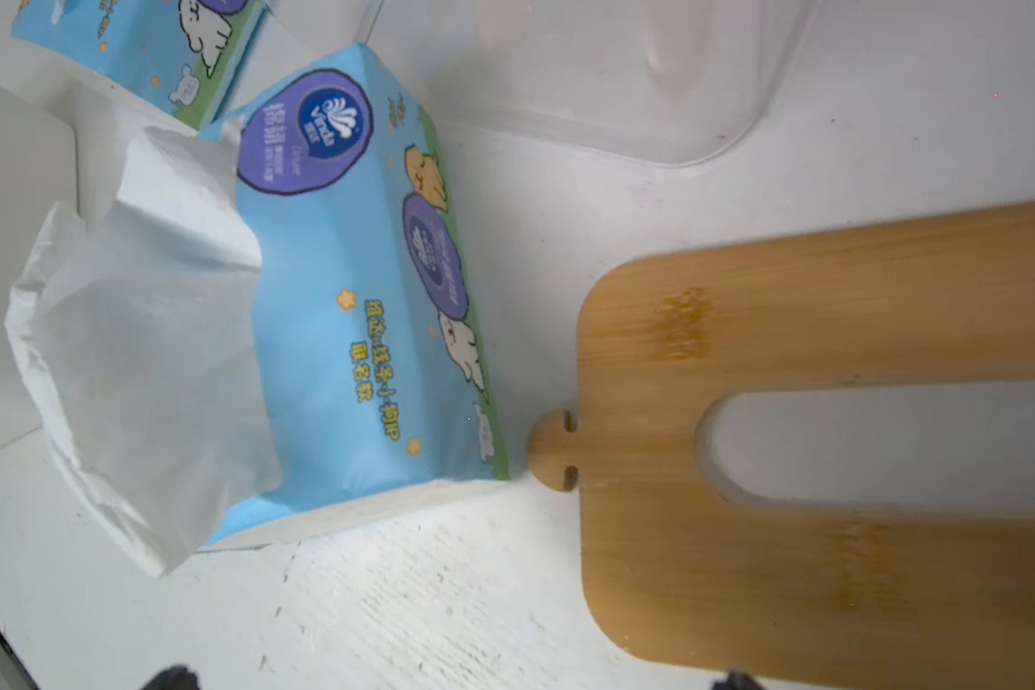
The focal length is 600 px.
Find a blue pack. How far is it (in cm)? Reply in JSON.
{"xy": [378, 395], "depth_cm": 15.2}
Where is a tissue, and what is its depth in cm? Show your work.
Location: (129, 303)
Opposite edges: (113, 206), (196, 550)
Apparent size = sqrt((196 - 113)^2 + (550 - 206)^2) = 354 px
Actual size ≈ 9.6 cm
Distance from the camera = focal length * actual size / apparent size = 600 * 9.6 / 354 = 16.3 cm
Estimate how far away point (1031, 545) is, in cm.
13.8
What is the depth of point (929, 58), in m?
0.17
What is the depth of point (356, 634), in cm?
21.7
